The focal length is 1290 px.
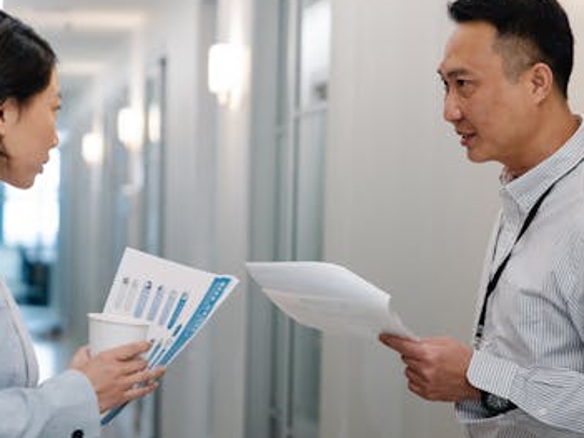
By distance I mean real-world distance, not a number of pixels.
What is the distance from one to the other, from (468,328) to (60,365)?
10.4 meters

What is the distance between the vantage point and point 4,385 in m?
1.79

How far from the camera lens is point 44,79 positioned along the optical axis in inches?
74.0

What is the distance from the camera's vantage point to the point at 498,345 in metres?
2.15

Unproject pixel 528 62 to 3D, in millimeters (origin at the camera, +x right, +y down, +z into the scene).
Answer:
(401, -265, 2199)

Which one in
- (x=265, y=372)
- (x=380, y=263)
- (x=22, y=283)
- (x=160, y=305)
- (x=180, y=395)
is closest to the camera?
(x=160, y=305)

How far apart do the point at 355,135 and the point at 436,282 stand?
90 centimetres

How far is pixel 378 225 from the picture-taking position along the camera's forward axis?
12.4ft

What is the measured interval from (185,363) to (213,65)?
92.1 inches

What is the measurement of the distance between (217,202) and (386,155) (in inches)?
127

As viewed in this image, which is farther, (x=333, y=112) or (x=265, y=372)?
(x=265, y=372)

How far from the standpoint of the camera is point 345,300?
6.65ft

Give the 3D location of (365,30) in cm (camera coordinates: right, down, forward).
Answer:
(22, -57, 394)

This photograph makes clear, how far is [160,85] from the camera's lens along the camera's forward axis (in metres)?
9.34

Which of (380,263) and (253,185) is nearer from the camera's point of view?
(380,263)

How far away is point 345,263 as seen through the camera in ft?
13.4

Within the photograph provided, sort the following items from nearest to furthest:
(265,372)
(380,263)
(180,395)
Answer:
(380,263), (265,372), (180,395)

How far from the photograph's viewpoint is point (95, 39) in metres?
12.0

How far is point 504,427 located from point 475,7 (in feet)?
2.34

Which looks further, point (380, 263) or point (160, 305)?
point (380, 263)

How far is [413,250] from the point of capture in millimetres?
3439

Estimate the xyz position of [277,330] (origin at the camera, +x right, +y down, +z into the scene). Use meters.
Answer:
(-0.07, 0.49, 5.67)

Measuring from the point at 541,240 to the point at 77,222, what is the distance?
609 inches
